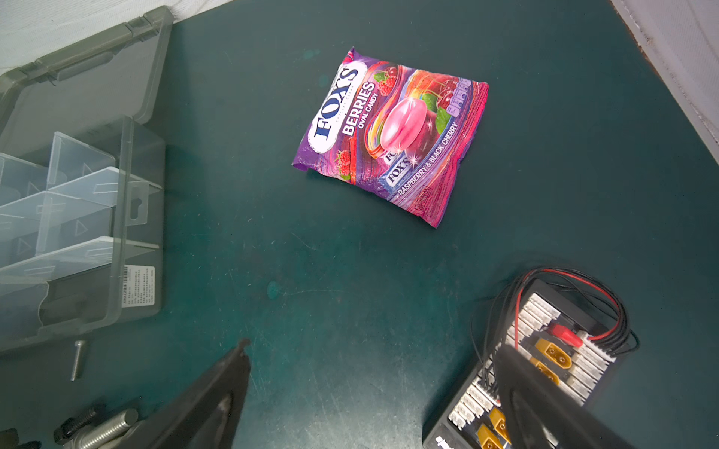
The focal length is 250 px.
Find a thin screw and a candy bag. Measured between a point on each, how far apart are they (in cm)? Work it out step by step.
Thin screw: at (81, 343), depth ≈ 25.7 cm
Candy bag: at (388, 137), depth ≈ 22.2 cm
Offset in the image plane ≈ 36.3 cm
Depth offset = 25.7 - 22.2 = 3.5 cm
Distance = sqrt(offset in the image plane^2 + depth offset^2) = sqrt(36.3^2 + 3.5^2) = 36.5 cm
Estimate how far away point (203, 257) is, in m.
0.260
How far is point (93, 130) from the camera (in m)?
0.273
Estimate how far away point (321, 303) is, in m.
0.228
